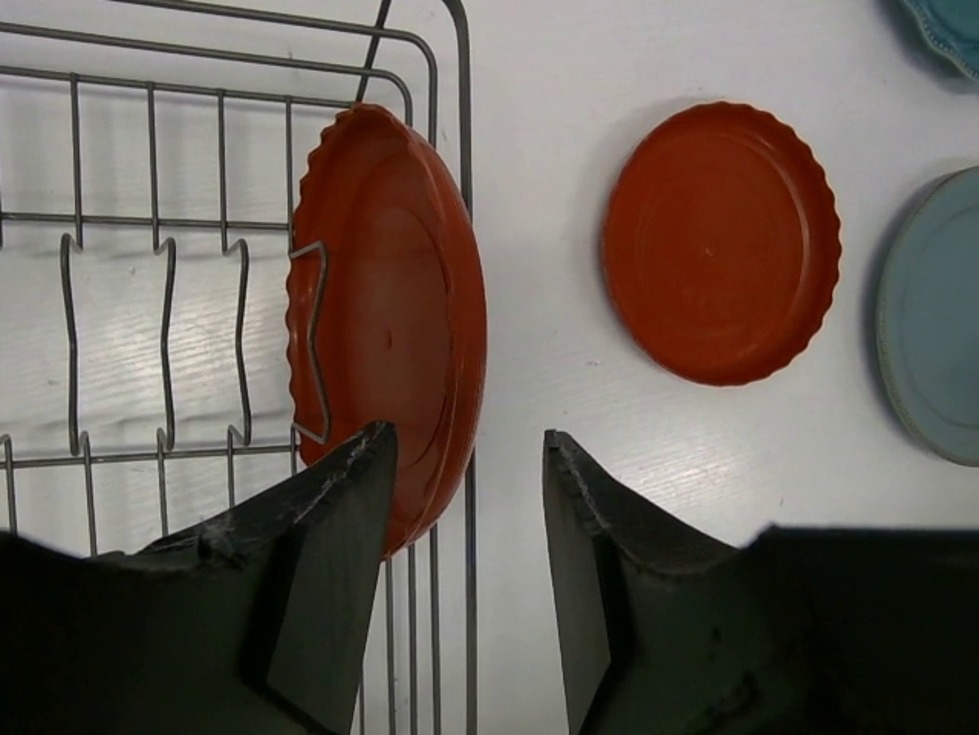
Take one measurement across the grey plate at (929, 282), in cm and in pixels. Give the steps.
Physical size ≈ 17.6 cm
Edge pixels: (927, 198), (927, 444)
Size in the image = 444 - 198 = 246 px
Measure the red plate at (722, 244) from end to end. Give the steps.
Physical size ≈ 17.2 cm
Edge pixels: (722, 103), (722, 385)
Size in the image = 385 - 103 = 282 px
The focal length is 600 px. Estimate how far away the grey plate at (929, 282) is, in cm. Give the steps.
Depth = focal length × physical size / size in the image = 600 × 17.6 / 246 = 42.9 cm
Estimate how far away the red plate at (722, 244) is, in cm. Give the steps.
Depth = focal length × physical size / size in the image = 600 × 17.2 / 282 = 36.6 cm
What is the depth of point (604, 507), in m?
0.092
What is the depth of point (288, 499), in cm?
9.5
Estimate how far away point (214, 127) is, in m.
0.296
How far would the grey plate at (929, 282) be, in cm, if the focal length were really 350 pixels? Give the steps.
Depth = focal length × physical size / size in the image = 350 × 17.6 / 246 = 25.0 cm
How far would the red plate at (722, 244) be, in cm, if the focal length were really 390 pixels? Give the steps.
Depth = focal length × physical size / size in the image = 390 × 17.2 / 282 = 23.8 cm
